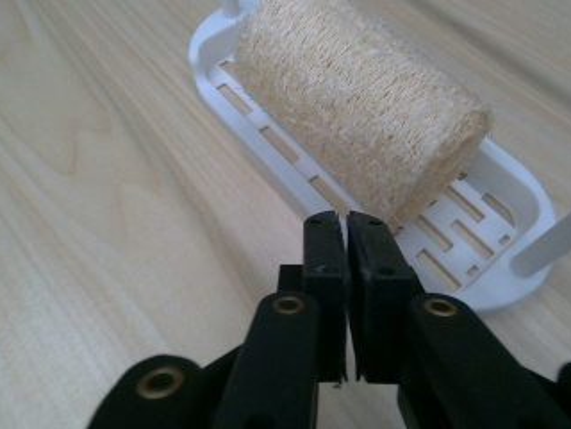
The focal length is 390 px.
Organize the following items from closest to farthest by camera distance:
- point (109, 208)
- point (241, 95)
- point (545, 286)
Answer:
1. point (545, 286)
2. point (109, 208)
3. point (241, 95)

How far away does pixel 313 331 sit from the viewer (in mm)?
61

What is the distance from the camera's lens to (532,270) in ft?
0.362

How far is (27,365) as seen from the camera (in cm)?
12.6

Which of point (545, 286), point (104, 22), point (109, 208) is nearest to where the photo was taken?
point (545, 286)

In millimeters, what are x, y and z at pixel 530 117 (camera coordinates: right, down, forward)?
(106, -42, 162)

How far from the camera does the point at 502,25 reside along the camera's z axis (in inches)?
7.41

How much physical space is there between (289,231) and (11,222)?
10.5 centimetres

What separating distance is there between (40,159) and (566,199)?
0.210 metres

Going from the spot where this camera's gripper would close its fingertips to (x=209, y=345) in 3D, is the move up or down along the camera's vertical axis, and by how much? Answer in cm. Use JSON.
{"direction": "down", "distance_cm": 3.6}

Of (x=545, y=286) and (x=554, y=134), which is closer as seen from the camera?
(x=545, y=286)

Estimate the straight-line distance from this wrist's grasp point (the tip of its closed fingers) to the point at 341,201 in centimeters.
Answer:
3.7

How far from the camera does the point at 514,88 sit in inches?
6.69

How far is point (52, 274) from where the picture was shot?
14.0 cm

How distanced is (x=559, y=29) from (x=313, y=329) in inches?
8.36

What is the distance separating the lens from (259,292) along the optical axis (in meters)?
0.133

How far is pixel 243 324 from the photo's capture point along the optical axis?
12.9 centimetres

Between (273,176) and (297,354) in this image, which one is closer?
(297,354)

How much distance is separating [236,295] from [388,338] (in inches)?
2.79

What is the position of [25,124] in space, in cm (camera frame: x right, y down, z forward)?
(-11.2, -3.9, 17.1)

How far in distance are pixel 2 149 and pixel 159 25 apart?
92mm

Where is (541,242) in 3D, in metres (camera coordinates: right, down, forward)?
(0.070, 0.008, 0.102)

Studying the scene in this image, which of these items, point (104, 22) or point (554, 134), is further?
point (104, 22)

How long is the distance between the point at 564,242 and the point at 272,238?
8.9 cm

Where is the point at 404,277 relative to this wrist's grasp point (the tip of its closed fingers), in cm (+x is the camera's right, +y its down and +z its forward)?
(0.8, 0.5, -4.2)

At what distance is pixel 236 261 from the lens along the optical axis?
13.9 cm

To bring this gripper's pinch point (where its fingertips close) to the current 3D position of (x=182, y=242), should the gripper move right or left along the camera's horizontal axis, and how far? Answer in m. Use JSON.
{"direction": "left", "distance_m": 0.051}
